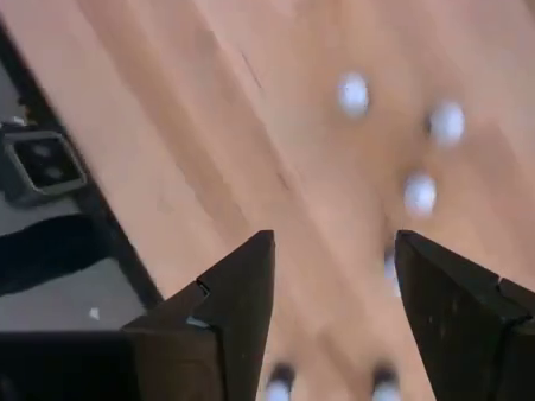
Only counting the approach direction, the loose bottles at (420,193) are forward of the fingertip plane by 4.1 inches.
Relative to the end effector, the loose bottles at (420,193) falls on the right.
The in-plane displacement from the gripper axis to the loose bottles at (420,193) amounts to 2.1 inches right and 0.9 inches down.
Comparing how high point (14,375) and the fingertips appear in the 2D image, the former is lower.
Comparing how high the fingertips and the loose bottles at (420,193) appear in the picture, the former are lower.
